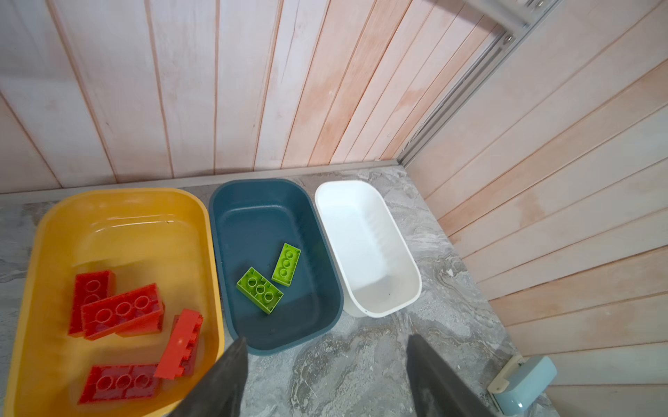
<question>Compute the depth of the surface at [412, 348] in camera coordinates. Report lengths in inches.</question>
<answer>3.5 inches from the camera.</answer>
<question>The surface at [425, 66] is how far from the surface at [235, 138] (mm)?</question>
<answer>approx 404 millimeters</answer>
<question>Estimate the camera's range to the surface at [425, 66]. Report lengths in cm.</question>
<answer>About 48.2 centimeters from the camera.</answer>
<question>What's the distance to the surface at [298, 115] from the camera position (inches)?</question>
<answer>Close to 17.1 inches.</answer>
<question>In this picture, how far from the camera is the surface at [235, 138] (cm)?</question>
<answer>About 41.5 centimeters.</answer>
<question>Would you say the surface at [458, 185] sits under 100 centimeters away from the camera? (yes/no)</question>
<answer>Yes</answer>
